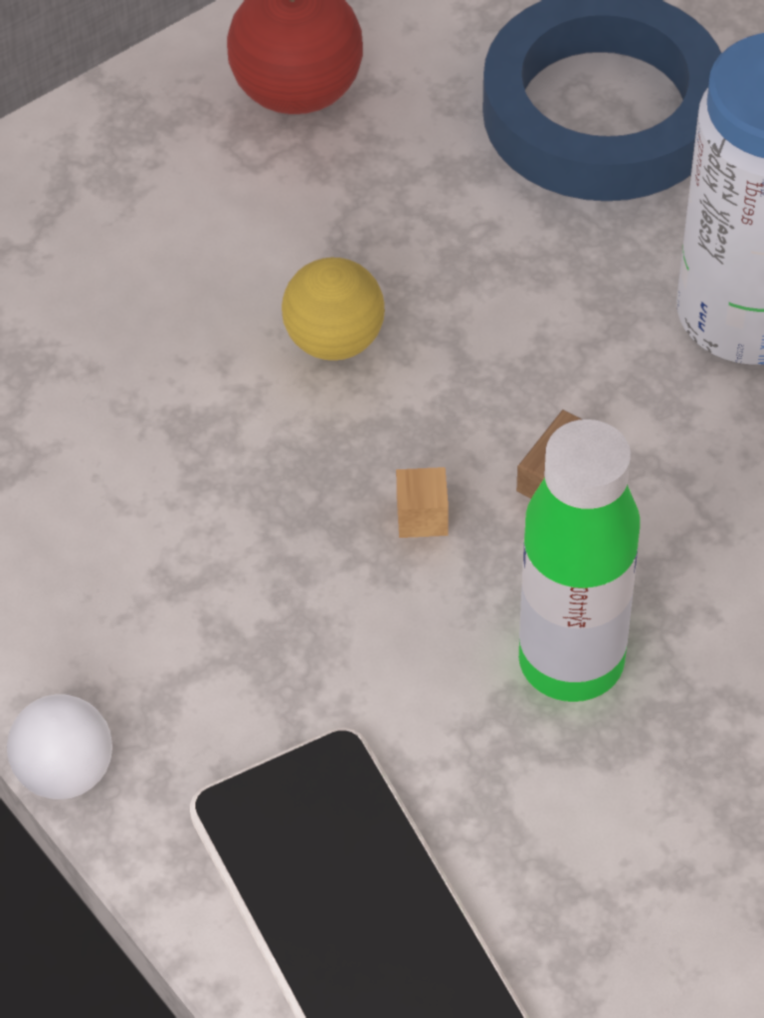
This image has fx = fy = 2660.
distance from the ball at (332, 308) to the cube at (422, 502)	0.096 m.
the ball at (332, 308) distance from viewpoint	1.108 m.
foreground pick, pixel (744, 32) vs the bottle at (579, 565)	The bottle at (579, 565).
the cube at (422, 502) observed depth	1.073 m.
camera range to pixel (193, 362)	1.143 m.
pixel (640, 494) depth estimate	1.099 m.
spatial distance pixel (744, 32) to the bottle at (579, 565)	0.391 m.
